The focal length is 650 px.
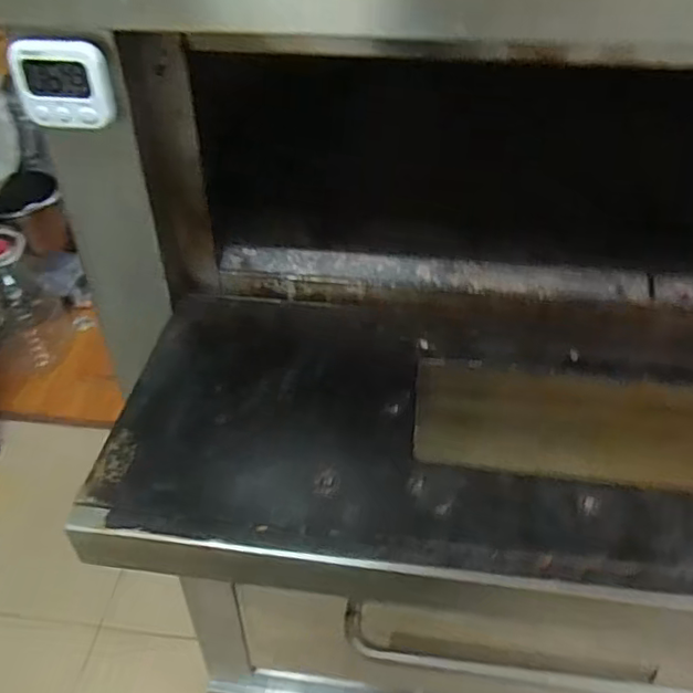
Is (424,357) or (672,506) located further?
(424,357)

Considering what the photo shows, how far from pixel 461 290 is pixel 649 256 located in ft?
0.814

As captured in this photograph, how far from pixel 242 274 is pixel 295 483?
0.269 metres

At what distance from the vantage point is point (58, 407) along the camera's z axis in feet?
7.106

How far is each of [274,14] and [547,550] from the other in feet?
2.724

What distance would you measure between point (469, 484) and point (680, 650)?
29.99 inches

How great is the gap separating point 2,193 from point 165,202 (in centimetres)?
174.2

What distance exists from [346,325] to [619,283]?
10.81 inches

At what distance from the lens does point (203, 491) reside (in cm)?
48.5

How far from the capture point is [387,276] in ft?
2.169

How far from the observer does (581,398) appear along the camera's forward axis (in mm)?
559

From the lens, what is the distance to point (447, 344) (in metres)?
0.599

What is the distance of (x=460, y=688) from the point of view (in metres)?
1.184

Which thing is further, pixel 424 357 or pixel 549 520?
pixel 424 357

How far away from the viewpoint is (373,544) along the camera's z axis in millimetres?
453

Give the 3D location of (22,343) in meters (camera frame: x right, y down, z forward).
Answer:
(-1.057, -0.012, 2.106)

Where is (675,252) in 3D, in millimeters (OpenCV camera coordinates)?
(371, -106, 739)

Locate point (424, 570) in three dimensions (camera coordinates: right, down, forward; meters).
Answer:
(0.052, 0.148, 0.442)

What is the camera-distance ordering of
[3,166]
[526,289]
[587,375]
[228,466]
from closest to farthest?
[228,466] → [587,375] → [526,289] → [3,166]

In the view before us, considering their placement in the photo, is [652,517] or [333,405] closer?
[652,517]

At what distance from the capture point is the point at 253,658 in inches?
44.87

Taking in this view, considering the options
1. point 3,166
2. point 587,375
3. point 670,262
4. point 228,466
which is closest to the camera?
point 228,466

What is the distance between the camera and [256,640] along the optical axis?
112.1cm
